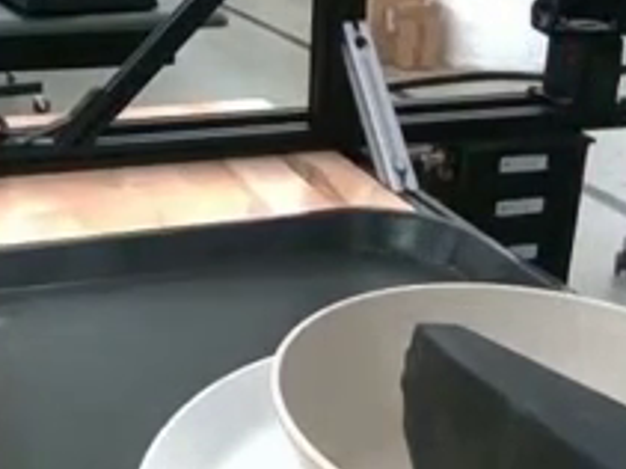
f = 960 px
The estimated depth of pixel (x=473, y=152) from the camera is 35.7 inches.
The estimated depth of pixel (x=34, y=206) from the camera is 27.1 inches.
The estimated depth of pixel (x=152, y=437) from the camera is 16.6 inches.
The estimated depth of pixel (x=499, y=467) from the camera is 3.5 inches.
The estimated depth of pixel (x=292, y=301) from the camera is 21.9 inches.
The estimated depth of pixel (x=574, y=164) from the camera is 37.5 inches.
